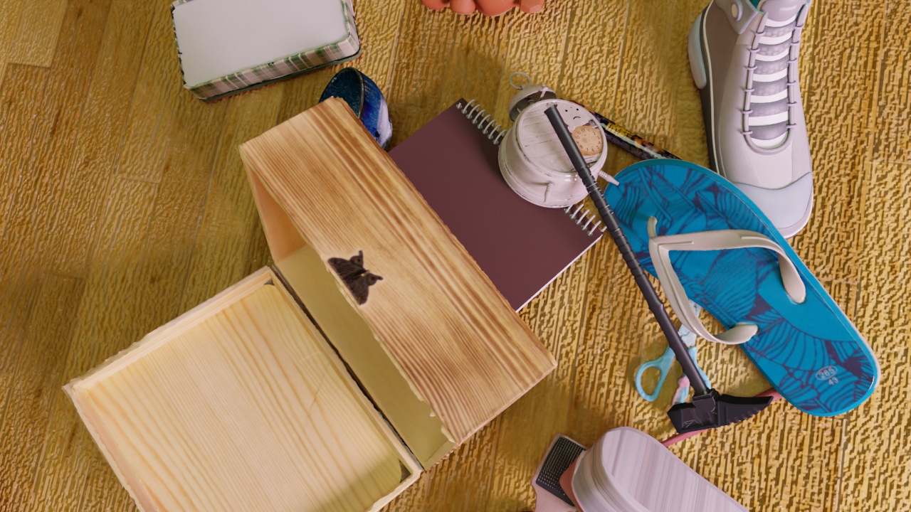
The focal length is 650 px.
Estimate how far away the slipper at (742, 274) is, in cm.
59.0
